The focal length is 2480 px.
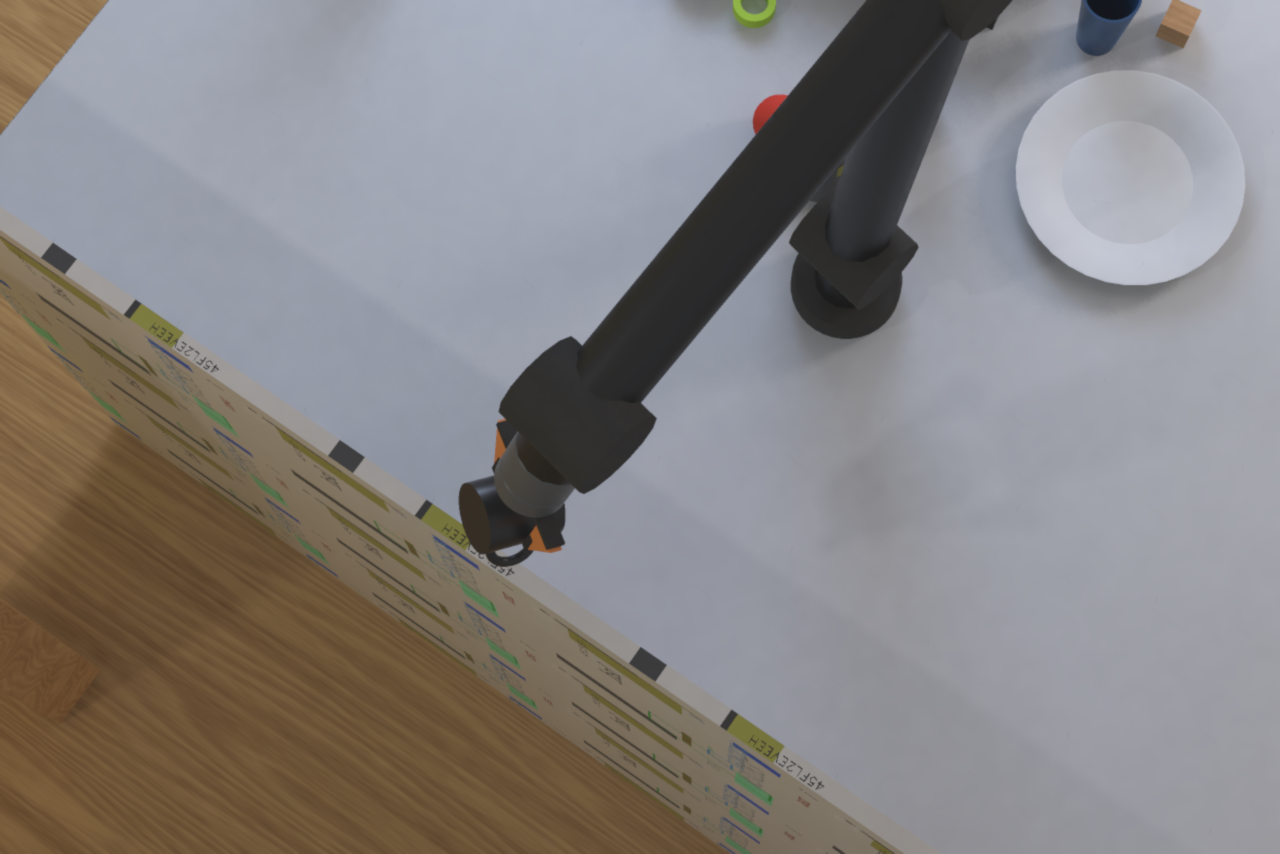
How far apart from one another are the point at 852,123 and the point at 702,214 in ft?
0.48

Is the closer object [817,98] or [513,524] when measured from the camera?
[817,98]

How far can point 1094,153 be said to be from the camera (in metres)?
2.78

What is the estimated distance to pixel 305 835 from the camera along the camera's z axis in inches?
139.54

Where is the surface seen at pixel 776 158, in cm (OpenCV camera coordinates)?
(11.3, -22.2, 204.7)

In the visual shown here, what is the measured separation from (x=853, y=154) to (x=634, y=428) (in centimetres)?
44.1

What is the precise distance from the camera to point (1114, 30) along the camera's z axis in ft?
8.94

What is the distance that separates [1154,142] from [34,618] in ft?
5.90

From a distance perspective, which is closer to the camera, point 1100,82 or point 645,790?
point 1100,82

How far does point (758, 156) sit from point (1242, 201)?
0.89 m

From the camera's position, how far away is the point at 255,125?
9.213ft

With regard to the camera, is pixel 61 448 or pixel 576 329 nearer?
pixel 576 329

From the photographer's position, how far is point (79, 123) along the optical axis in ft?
9.23

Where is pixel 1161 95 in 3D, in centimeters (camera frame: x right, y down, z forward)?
(58.5, -37.2, 277.9)

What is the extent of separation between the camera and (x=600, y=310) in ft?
9.01

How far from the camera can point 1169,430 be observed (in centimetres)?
269.7

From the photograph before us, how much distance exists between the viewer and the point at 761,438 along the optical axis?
2.70 meters
